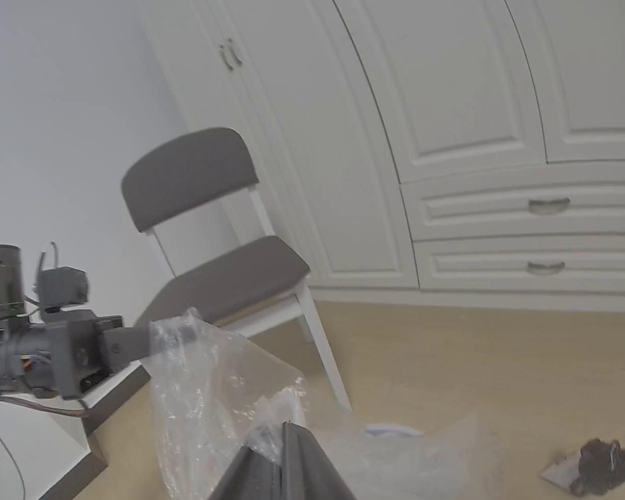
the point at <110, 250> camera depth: 94.6 cm
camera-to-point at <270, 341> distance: 102.2 cm
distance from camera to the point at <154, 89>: 112.6 cm
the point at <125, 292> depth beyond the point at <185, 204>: 27.4 cm
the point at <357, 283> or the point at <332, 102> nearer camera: the point at <332, 102>
